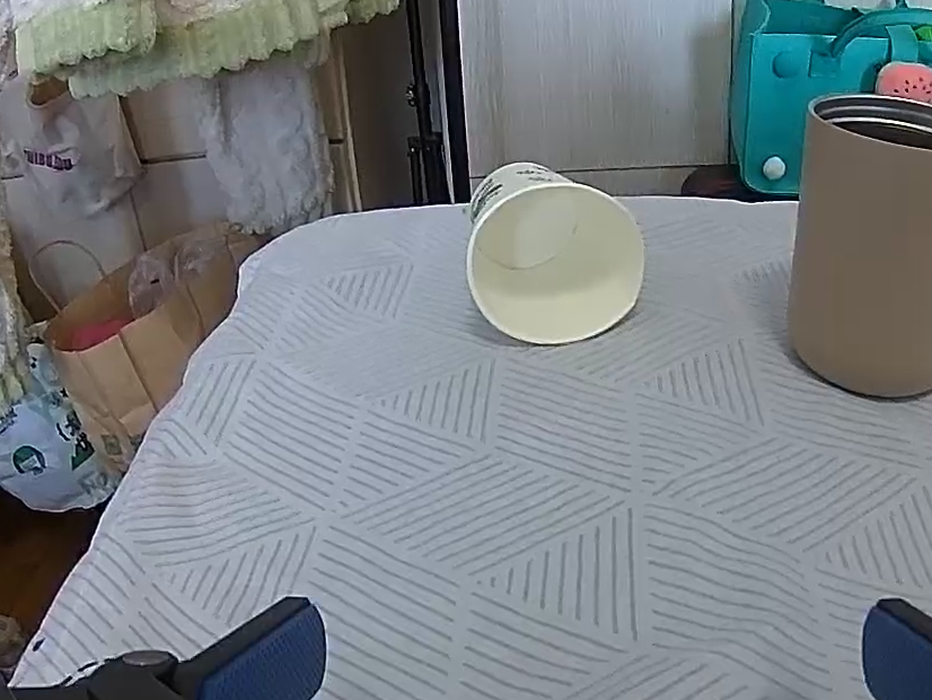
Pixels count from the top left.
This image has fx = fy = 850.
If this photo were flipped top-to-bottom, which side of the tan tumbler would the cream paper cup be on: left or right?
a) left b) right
a
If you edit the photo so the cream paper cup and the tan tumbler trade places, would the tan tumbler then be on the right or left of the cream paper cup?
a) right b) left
b
